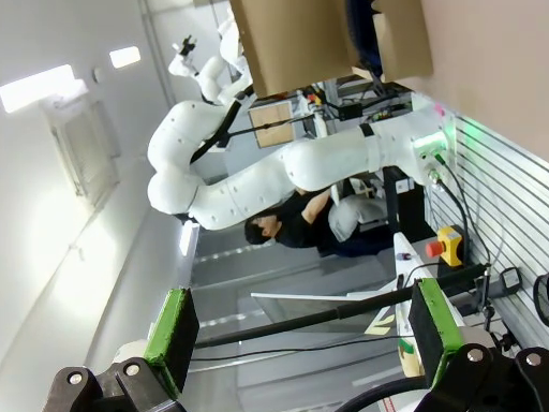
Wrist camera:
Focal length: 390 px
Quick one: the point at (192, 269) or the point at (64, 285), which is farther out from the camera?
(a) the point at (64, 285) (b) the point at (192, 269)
(b)
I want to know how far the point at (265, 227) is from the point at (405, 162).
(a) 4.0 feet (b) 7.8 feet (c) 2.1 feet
(b)
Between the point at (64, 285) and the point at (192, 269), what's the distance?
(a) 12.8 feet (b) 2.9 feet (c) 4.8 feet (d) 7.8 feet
(d)
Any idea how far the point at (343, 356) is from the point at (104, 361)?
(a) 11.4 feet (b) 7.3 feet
(b)
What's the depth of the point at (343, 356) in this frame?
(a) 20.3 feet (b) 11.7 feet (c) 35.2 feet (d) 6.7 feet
(b)
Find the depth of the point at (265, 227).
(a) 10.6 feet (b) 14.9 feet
(a)
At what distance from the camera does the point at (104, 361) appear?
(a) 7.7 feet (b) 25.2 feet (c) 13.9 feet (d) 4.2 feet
(a)
